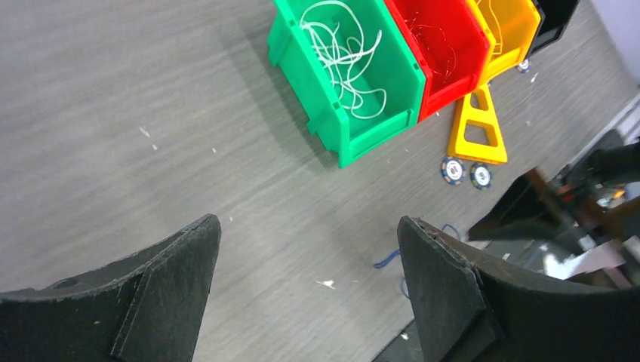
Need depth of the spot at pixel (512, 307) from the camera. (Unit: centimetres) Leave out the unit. 6.5
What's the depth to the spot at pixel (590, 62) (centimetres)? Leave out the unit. 62.2
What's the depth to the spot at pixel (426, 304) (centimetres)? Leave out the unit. 11.4
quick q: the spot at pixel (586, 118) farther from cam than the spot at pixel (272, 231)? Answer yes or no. yes
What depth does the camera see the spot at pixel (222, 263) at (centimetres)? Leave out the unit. 32.4
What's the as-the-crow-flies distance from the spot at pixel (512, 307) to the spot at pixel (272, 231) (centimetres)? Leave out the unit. 29.7
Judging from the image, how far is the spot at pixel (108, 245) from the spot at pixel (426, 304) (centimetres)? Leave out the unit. 28.9
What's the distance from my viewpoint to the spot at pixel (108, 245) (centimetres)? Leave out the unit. 29.1
